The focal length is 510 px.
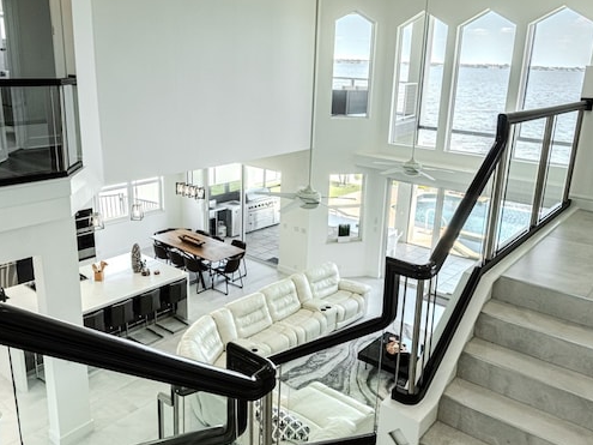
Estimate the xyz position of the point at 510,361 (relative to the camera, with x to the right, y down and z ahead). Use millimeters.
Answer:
(1167, 755, 2789)

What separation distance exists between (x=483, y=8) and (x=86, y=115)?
752 cm

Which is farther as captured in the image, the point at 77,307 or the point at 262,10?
the point at 262,10

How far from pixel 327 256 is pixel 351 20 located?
524 centimetres

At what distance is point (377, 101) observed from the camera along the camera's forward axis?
1144 centimetres

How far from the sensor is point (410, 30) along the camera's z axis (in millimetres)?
10872

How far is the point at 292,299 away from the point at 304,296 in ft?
0.94

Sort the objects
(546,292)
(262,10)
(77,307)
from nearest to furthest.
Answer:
(546,292)
(77,307)
(262,10)

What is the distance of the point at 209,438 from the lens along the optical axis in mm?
2070

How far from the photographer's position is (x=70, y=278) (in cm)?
594

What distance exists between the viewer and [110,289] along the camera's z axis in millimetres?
8656

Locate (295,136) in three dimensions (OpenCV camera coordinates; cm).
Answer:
(-3, -183, 1083)

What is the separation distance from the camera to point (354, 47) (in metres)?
11.1

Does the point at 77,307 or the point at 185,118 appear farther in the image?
the point at 185,118

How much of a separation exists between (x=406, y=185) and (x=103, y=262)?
22.0 ft

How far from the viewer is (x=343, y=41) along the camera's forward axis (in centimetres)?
1098

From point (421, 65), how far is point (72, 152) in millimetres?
7676

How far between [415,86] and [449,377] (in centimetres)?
926

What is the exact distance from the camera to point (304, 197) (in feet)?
21.7

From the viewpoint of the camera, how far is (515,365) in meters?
2.76

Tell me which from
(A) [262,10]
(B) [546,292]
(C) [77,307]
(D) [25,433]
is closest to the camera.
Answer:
(D) [25,433]

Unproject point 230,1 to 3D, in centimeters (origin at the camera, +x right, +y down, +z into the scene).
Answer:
(-113, -378, 872)
